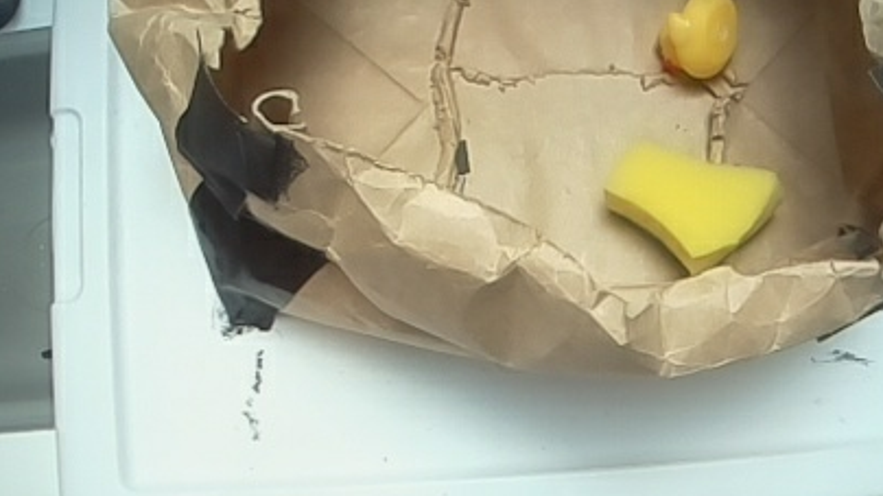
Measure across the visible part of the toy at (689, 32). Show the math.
Actual size ≈ 3.1 cm
Opposite edges: (661, 32), (737, 32)
Size in pixels = 737 − 661 = 76 px
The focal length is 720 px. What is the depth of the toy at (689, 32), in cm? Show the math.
Distance from the camera = focal length × actual size / size in pixels = 720 × 3.1 / 76 = 29.4 cm
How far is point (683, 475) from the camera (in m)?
0.303
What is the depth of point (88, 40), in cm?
32.1
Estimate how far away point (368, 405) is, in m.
0.307
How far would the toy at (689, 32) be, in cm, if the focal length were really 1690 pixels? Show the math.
Distance from the camera = focal length × actual size / size in pixels = 1690 × 3.1 / 76 = 68.9 cm
